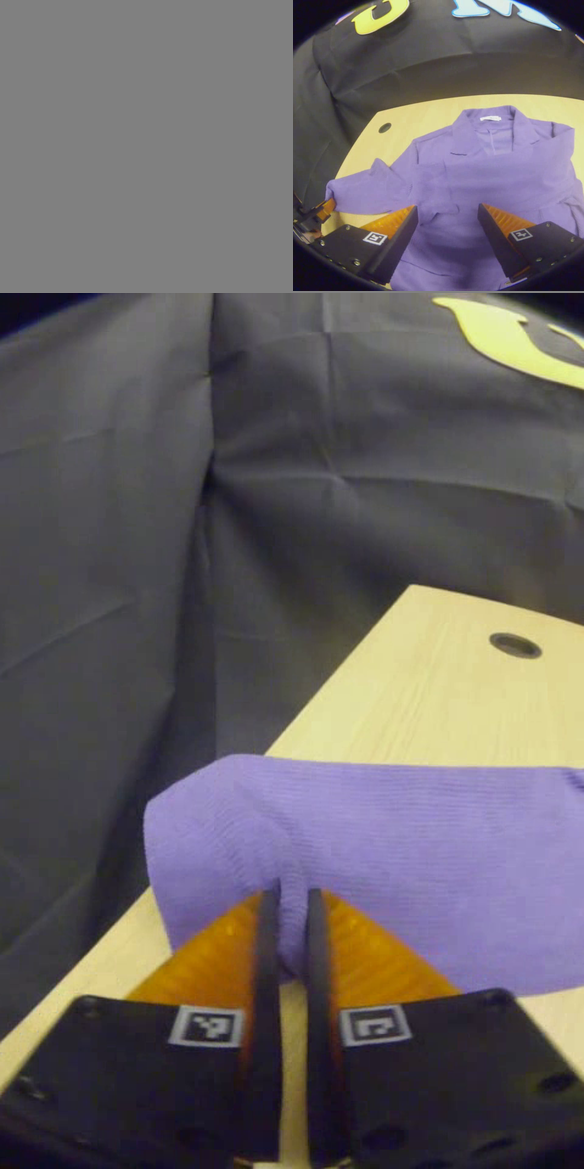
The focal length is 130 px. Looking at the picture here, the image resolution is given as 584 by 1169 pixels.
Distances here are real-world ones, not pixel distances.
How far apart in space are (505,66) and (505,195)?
1.374 ft

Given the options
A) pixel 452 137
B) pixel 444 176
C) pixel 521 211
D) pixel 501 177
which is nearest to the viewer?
pixel 521 211

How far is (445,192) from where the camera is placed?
20.9 centimetres

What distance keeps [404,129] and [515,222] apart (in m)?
0.407

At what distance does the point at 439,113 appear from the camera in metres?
0.419

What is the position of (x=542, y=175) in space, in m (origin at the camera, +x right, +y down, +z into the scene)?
(0.166, 0.053, 0.152)

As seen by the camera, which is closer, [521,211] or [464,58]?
[521,211]

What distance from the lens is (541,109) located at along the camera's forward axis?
0.962 ft

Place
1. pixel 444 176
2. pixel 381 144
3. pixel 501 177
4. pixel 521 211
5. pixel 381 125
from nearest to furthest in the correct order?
pixel 521 211
pixel 501 177
pixel 444 176
pixel 381 144
pixel 381 125

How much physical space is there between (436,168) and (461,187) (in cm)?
6.7

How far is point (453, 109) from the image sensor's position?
41.5 centimetres

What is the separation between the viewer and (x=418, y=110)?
1.582 ft

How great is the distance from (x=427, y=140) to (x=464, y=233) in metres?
0.255

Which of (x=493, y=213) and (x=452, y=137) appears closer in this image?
(x=493, y=213)

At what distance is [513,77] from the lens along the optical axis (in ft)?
1.062

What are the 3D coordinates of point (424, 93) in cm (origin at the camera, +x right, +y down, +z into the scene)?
(-5.7, -23.9, 48.0)

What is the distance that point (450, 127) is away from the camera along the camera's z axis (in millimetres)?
330

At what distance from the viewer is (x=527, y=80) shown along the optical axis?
314 millimetres

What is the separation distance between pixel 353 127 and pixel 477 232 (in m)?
0.857

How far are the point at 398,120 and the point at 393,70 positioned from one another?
0.776ft

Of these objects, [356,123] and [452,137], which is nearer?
[452,137]

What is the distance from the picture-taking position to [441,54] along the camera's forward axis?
325mm

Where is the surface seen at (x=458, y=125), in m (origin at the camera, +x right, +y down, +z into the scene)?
(0.047, -0.054, 0.307)
